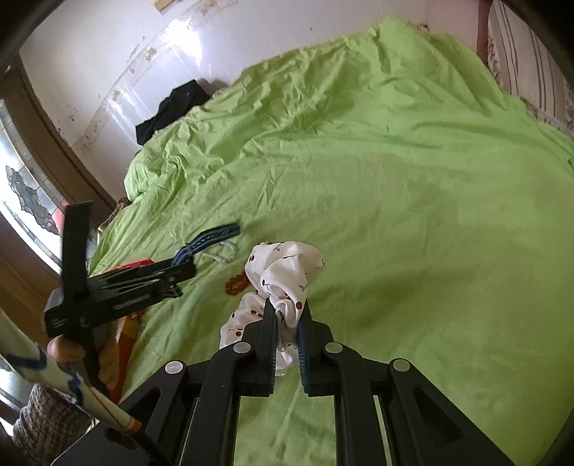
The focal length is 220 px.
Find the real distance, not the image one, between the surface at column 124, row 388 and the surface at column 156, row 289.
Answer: approximately 8.2 inches
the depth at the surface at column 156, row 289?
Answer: approximately 6.5 inches
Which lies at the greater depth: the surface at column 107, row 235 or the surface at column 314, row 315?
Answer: the surface at column 107, row 235
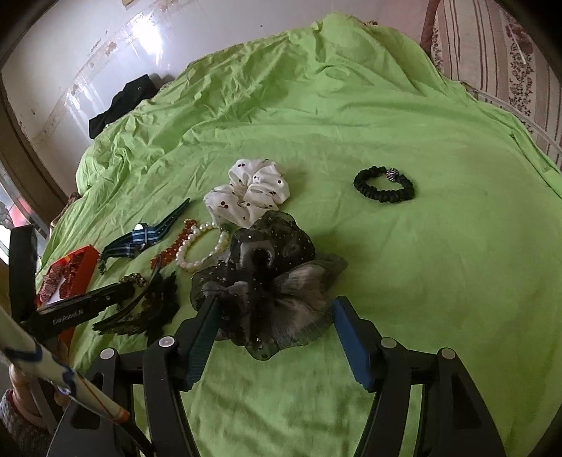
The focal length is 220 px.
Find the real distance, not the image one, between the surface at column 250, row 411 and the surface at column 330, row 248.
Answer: approximately 5.0 inches
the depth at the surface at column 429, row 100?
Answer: approximately 8.6 inches
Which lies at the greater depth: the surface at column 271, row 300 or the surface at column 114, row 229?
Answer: the surface at column 114, row 229
